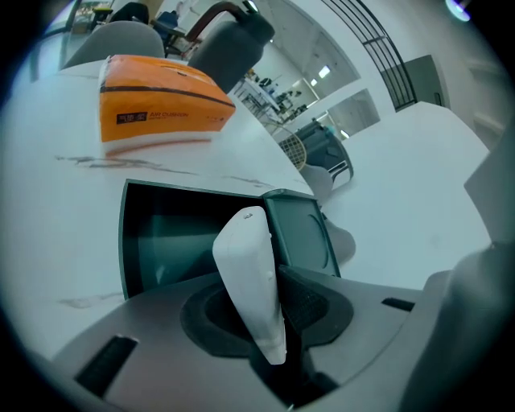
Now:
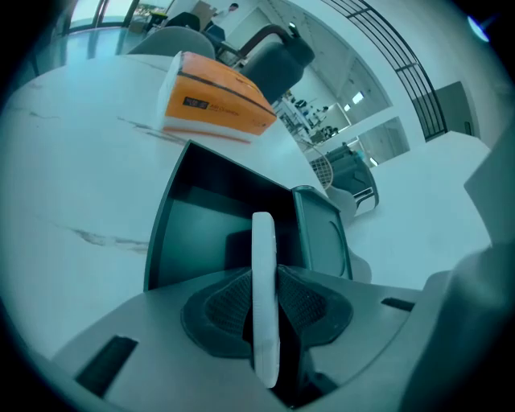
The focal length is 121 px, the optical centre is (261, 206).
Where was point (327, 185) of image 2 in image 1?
[301, 165]
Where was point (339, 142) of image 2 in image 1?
[309, 118]
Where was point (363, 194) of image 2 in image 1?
[337, 168]
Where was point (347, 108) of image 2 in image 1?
[314, 82]
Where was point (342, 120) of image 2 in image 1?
[309, 95]
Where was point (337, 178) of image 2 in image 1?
[310, 155]
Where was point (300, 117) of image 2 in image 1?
[266, 96]
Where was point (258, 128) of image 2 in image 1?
[216, 123]
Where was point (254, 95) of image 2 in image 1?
[204, 87]
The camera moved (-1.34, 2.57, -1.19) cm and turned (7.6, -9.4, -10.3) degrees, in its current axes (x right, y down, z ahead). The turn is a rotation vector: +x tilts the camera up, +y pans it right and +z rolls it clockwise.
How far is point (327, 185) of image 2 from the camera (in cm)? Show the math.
Same point in image 1: (301, 165)
Lens distortion: too large to triangulate
Estimated depth ≈ 81.8 cm
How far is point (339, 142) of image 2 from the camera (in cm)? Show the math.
Same point in image 1: (309, 118)
Lens distortion: too large to triangulate
Estimated depth ≈ 210.8 cm
